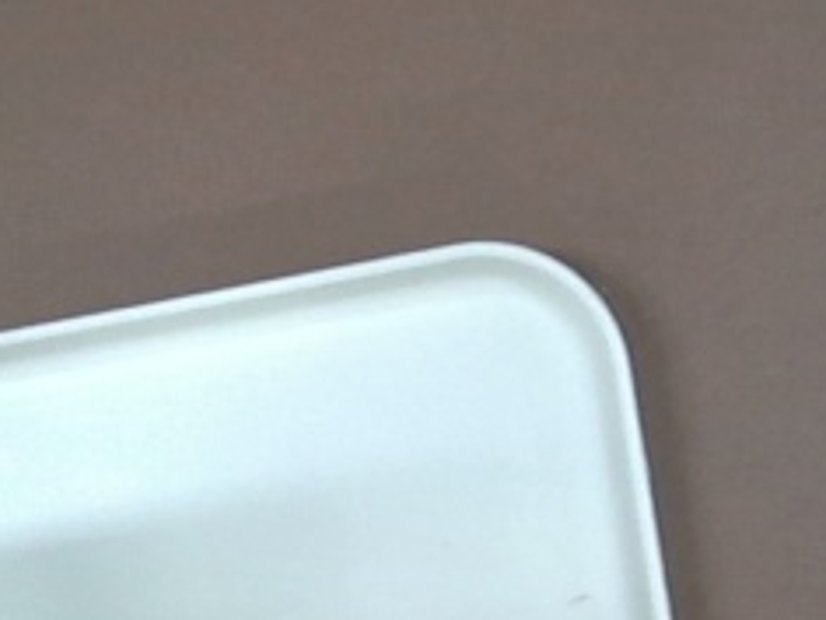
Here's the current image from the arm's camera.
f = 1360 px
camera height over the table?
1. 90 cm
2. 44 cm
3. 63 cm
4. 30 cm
4.
